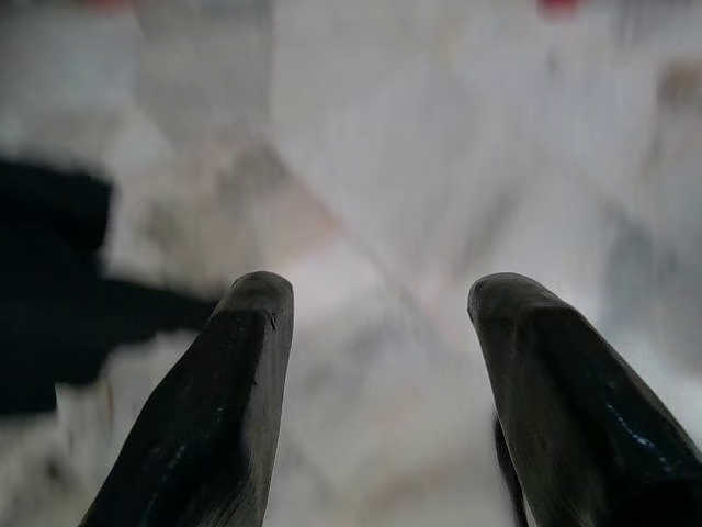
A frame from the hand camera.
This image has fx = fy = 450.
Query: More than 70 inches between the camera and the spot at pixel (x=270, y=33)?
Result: Nope.
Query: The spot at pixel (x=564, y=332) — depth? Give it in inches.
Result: 2.7
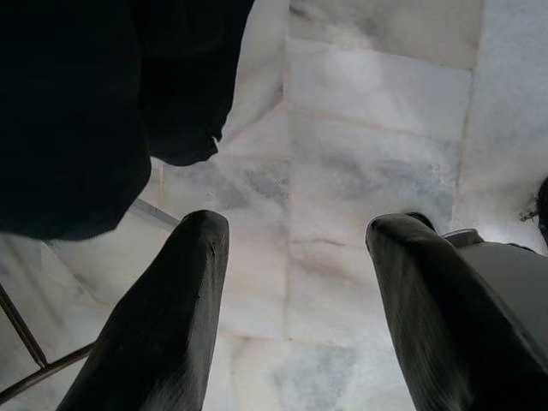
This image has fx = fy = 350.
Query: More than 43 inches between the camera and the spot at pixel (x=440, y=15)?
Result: Nope.
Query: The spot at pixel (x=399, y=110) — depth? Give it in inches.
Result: 24.0
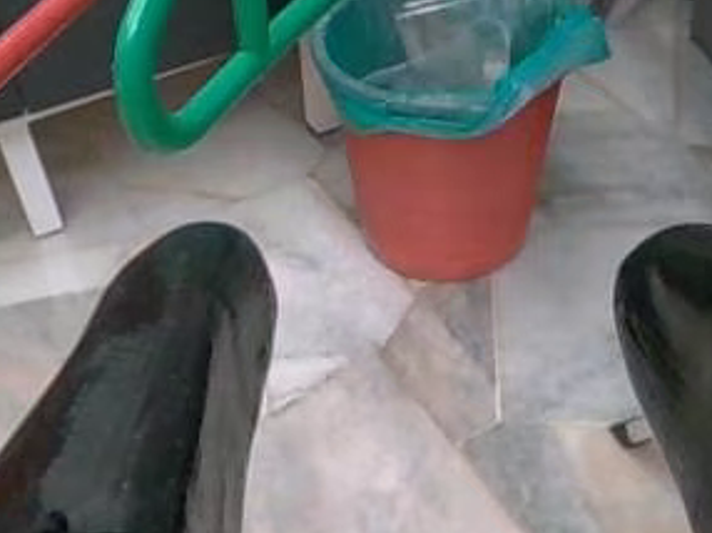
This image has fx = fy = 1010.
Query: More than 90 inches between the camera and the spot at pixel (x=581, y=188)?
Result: Nope.
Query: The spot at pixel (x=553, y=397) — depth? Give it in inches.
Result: 39.2
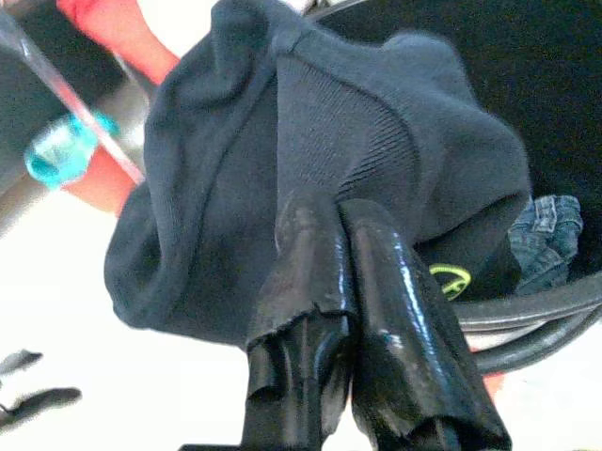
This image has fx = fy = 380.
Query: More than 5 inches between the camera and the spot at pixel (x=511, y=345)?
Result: Yep.
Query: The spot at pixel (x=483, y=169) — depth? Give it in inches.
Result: 5.1
